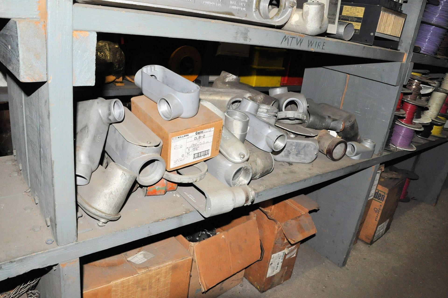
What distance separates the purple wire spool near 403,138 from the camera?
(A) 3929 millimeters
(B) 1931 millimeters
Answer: B
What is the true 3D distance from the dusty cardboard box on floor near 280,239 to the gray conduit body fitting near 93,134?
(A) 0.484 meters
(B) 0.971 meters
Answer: B
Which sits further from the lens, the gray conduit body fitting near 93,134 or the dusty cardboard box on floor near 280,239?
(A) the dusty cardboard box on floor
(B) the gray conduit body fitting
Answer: A
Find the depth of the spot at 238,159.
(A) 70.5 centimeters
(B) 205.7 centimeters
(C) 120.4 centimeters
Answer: C
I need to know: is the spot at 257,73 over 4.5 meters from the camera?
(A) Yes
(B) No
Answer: B
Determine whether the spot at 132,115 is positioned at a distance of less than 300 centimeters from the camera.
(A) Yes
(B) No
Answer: A
